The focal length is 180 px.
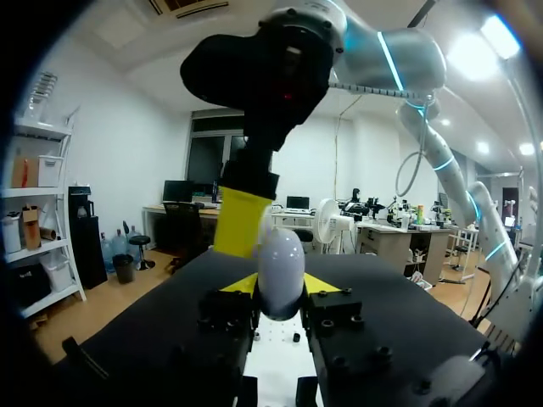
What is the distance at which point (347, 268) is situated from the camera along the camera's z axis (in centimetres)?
53.0

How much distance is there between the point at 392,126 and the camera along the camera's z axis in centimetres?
243.8

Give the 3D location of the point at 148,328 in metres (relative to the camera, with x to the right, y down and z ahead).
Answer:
(-0.214, 0.198, 0.181)

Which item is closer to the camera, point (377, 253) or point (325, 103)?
point (377, 253)

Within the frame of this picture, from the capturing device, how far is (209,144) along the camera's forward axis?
9.874 feet

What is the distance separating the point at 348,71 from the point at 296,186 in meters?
2.666

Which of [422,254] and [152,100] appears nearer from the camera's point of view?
[422,254]

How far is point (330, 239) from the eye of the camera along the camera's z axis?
4.089ft

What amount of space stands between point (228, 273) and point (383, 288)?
424 millimetres

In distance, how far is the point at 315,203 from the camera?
2826 millimetres

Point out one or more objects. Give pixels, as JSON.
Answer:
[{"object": "dark window", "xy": [206, 164]}]

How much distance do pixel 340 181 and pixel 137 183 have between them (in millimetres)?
3127

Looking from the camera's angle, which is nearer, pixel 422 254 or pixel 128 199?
pixel 422 254

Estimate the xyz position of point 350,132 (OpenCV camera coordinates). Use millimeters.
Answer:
(1220, -1282, 2700)

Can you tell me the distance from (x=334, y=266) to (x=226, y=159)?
2910 millimetres

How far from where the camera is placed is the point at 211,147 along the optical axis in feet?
9.882

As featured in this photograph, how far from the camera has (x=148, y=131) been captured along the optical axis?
201.0 centimetres

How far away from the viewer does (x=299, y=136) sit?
278.9cm
